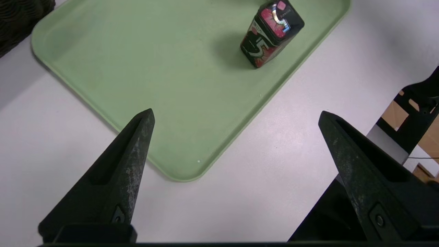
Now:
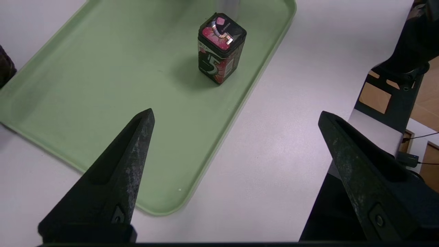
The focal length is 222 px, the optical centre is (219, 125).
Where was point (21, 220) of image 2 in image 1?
[45, 156]
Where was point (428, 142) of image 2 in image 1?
[418, 164]
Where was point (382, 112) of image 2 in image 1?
[396, 129]
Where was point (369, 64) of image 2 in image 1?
[403, 82]
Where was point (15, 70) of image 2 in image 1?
[55, 4]
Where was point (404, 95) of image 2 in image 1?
[422, 118]
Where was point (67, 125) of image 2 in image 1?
[100, 73]
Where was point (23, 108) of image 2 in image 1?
[58, 46]
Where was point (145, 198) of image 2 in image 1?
[164, 161]
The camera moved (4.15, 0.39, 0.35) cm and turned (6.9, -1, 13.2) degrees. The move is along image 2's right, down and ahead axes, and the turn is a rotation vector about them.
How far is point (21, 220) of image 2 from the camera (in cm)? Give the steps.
Match in image 1: (45, 156)
Lens distortion: small
With the camera's turn undone = (45, 156) rotated by (-6.9, 1, -13.2) degrees = (60, 223)
Disparity in x = 60 - 21 = 39 px
Pixels from centre = 60 - 219 = -159 px
Depth = (focal length × move right - pixels from centre × move ahead) / disparity = (222 × 4.15 - (-159) × 0.35) / 39 = (921.3 - (-55.65)) / 39 = 976.95 / 39 = 25.1 cm
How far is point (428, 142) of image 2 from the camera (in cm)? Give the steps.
Match in image 1: (418, 164)
Lens distortion: small
With the camera's turn undone = (418, 164) rotated by (-6.9, 1, -13.2) degrees = (435, 144)
Disparity in x = 435 - 428 = 7 px, too small to triangulate
Depth ≈ 103.1 cm
